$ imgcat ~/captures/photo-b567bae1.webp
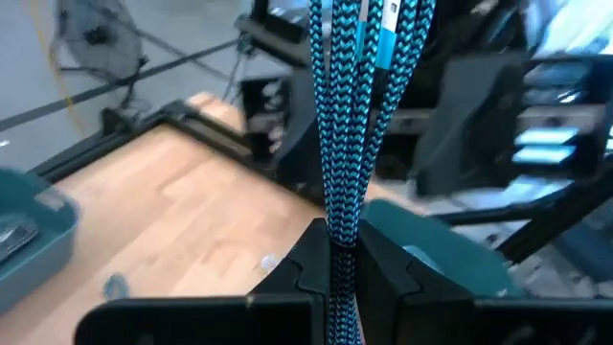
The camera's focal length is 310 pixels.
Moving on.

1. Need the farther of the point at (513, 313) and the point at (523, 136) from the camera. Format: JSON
{"estimate": "point at (523, 136)"}
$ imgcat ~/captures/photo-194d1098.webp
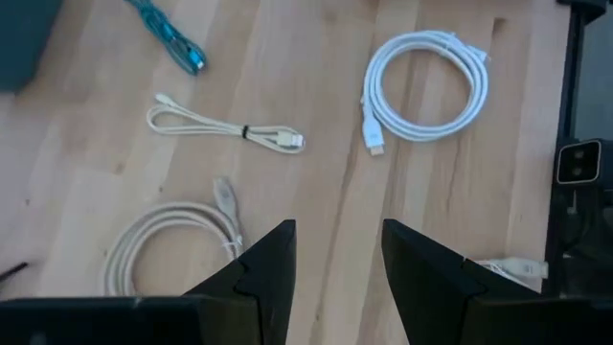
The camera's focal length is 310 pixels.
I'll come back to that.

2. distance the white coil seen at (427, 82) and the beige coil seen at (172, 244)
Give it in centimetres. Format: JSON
{"estimate_cm": 33.4}
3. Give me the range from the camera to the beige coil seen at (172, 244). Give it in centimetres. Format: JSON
{"estimate_cm": 32.2}
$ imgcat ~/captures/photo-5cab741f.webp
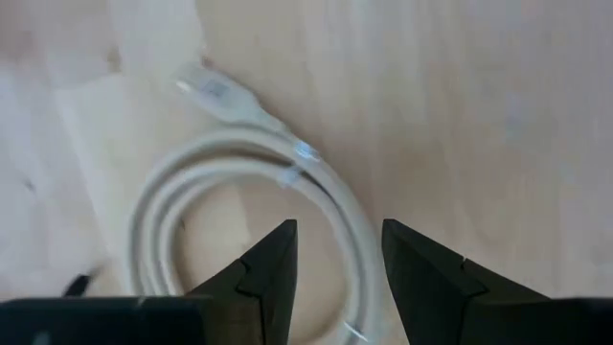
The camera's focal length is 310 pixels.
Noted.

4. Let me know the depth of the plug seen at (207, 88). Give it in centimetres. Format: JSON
{"estimate_cm": 14.6}
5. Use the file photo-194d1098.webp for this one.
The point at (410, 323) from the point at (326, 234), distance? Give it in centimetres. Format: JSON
{"estimate_cm": 24.7}
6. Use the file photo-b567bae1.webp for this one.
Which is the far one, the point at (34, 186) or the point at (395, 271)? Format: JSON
{"estimate": "point at (34, 186)"}
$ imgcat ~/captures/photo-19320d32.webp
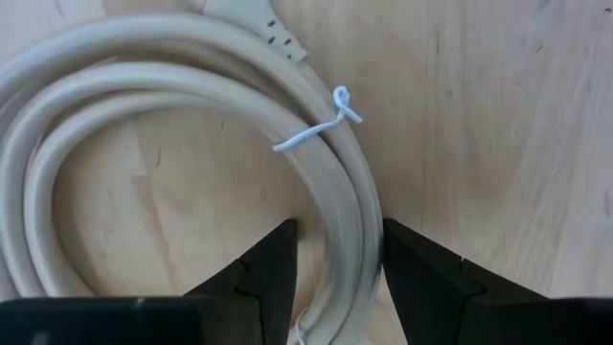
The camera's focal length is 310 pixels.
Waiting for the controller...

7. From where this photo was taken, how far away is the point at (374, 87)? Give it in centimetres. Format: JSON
{"estimate_cm": 8.3}
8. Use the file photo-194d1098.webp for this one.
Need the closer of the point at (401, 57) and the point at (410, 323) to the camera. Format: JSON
{"estimate": "point at (410, 323)"}
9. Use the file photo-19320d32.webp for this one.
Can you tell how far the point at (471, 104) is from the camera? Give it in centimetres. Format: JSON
{"estimate_cm": 8.4}
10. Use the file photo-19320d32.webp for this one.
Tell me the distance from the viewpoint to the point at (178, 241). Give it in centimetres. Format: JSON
{"estimate_cm": 10.7}
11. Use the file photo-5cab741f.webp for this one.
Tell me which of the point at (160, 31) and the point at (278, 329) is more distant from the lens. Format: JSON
{"estimate": "point at (160, 31)"}
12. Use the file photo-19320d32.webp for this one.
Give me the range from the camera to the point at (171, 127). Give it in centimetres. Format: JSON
{"estimate_cm": 9.4}
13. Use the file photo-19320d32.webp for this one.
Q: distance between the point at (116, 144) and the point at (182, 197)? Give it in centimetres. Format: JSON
{"estimate_cm": 2.6}
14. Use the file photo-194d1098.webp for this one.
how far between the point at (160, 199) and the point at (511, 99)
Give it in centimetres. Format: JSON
{"estimate_cm": 41.2}
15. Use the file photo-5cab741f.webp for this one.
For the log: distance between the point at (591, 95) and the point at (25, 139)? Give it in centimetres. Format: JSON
{"estimate_cm": 27.5}
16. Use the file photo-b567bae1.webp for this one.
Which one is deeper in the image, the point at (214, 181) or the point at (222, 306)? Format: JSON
{"estimate": "point at (214, 181)"}
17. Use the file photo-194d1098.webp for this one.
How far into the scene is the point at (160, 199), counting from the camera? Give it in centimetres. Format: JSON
{"estimate_cm": 32.9}
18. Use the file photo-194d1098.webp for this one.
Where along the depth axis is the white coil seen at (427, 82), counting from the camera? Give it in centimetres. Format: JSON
{"estimate_cm": 35.8}
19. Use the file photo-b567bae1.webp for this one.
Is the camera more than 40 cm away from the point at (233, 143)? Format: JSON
{"estimate": true}
